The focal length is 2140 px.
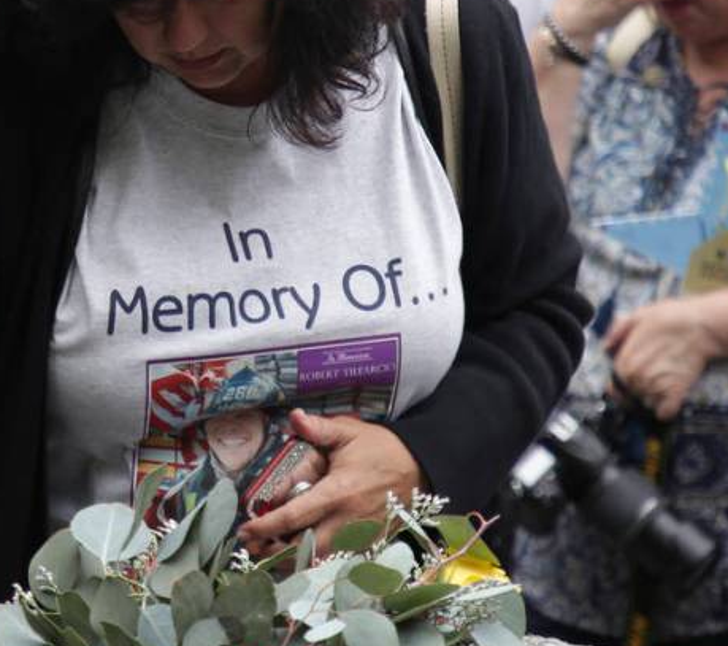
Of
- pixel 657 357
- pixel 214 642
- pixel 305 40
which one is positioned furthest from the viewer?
pixel 657 357

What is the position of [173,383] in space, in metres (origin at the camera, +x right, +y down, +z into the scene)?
(-0.20, 0.06, 2.29)

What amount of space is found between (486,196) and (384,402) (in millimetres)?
268

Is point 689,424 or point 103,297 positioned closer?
point 103,297

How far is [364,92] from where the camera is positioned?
231 cm

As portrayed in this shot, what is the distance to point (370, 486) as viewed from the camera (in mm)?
2299

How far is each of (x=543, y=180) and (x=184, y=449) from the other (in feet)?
1.77

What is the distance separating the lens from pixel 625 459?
3564 mm

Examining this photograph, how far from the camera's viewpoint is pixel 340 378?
236 centimetres

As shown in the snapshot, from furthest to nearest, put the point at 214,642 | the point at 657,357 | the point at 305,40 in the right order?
the point at 657,357 > the point at 305,40 > the point at 214,642

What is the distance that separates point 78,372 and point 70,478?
0.53ft

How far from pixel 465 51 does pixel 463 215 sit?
191 mm

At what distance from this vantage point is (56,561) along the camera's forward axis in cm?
196

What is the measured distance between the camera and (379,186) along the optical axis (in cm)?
238

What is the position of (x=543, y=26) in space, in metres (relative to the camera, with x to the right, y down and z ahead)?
(0.30, -0.50, 3.61)

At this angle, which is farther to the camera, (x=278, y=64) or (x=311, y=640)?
(x=278, y=64)

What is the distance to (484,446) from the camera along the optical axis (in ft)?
8.03

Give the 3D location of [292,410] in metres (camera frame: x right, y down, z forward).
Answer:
(-0.08, 0.10, 2.36)

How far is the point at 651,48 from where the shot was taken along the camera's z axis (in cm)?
373

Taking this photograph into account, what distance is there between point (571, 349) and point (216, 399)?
1.68 feet

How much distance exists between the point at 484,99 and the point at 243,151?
0.29 meters

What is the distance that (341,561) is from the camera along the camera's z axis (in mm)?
1935
